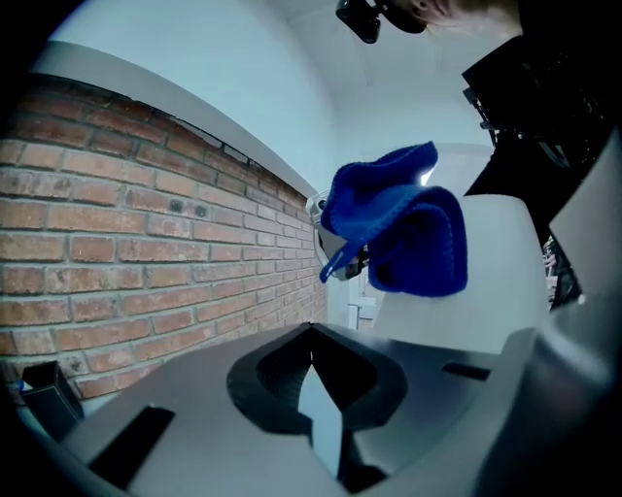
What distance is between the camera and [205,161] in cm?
35.2

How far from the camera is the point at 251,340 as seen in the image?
3.05 inches

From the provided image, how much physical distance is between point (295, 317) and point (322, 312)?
1.433 ft

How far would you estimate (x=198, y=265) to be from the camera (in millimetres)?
353

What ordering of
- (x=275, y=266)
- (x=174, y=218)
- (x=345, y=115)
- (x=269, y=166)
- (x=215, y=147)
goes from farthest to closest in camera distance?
(x=345, y=115)
(x=275, y=266)
(x=269, y=166)
(x=215, y=147)
(x=174, y=218)

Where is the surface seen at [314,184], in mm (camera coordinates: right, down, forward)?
(23, -348, 746)

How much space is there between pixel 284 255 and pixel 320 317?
0.713 metres

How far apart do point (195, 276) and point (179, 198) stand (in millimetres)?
215

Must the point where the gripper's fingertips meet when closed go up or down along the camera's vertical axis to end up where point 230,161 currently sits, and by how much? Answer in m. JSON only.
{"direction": "up", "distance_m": 0.366}

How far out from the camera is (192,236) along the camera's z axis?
33.9cm

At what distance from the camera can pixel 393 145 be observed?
115.3cm

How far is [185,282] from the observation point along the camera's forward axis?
1.029ft

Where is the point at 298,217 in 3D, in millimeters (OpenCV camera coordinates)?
(-67, -190, 861)

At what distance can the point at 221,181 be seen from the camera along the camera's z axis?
411mm

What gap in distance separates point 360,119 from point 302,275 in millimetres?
1769

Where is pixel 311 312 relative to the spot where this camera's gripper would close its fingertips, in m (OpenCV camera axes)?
(0.002, 0.393, 0.886)

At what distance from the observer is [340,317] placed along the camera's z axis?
4.166 feet

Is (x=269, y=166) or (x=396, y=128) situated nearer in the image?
(x=269, y=166)

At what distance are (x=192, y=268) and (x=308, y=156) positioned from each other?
2.341 feet

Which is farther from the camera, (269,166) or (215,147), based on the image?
(269,166)

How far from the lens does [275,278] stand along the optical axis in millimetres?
662

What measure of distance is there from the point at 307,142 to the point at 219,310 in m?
0.862

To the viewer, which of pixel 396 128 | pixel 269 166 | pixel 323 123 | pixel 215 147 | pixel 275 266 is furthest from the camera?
pixel 396 128

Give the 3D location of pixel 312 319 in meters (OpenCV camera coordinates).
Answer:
(0.018, 0.516, 1.013)

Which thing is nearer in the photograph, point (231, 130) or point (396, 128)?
point (231, 130)

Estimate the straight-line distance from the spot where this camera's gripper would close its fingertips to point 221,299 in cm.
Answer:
43.0

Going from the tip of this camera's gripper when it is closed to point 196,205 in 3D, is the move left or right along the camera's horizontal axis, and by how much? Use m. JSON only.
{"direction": "left", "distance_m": 0.329}
